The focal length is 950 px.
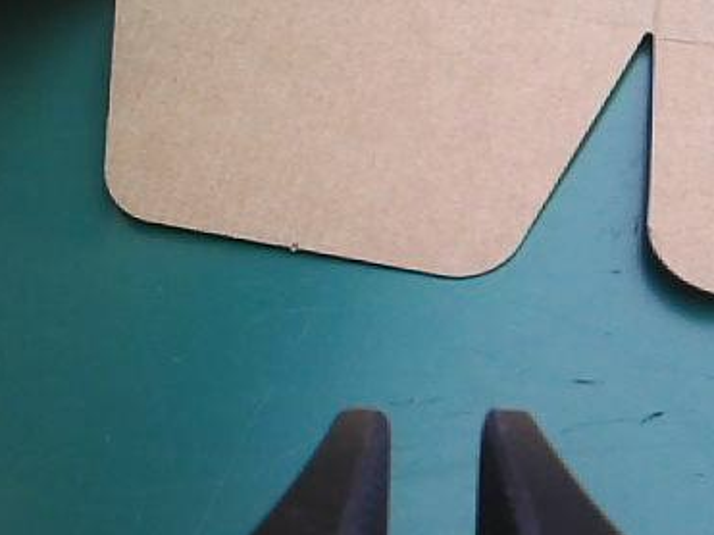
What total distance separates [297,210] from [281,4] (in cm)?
8.2

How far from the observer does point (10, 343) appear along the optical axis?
0.886 ft

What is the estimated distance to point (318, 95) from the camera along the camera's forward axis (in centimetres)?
29.9

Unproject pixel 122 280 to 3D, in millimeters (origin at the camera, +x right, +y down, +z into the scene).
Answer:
(-66, 3, 276)

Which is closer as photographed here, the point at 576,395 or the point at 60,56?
the point at 576,395

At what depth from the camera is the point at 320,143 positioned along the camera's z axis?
0.29 meters

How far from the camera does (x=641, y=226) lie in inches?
10.56

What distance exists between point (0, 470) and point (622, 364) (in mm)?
162

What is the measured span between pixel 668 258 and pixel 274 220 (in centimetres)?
11.3

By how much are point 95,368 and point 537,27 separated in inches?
6.75

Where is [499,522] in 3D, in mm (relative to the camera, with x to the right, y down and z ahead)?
(15, 26, 99)

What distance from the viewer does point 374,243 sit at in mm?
272

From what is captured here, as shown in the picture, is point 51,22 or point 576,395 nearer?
point 576,395

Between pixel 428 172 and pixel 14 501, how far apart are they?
5.55 inches

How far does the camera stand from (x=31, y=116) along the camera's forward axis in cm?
30.9

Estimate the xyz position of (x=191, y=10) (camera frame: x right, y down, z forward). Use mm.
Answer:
(-55, -86, 321)

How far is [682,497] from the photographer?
23.0 cm

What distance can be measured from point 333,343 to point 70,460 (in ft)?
0.24

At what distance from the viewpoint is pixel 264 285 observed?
0.888 ft

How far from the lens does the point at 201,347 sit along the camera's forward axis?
0.864 feet
